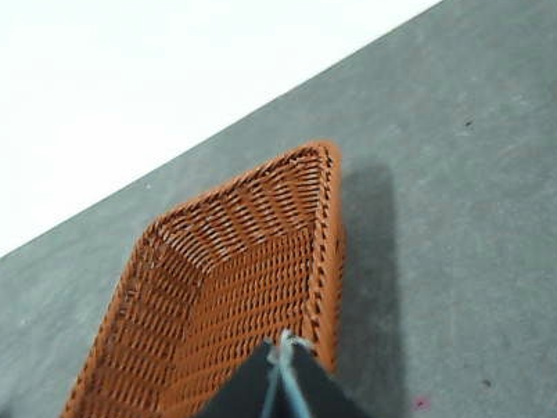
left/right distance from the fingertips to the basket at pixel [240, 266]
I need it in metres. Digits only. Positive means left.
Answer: 0.036
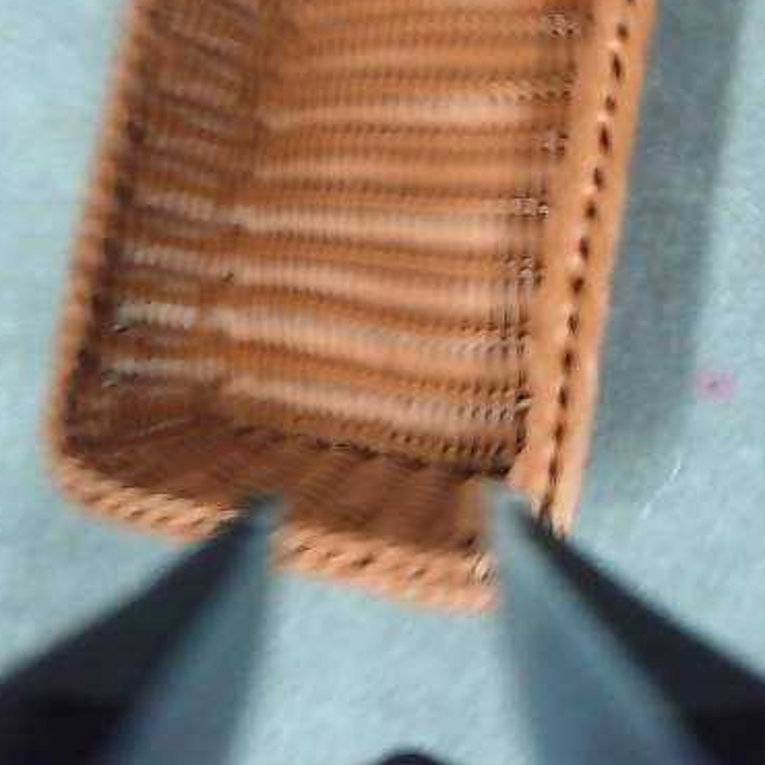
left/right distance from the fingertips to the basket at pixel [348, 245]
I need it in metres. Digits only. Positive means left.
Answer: 0.018
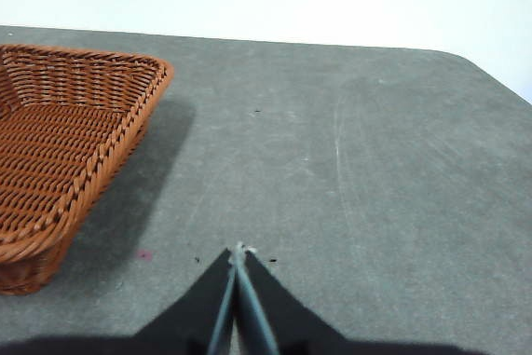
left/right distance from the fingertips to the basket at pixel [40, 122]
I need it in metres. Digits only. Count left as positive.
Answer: 0.189
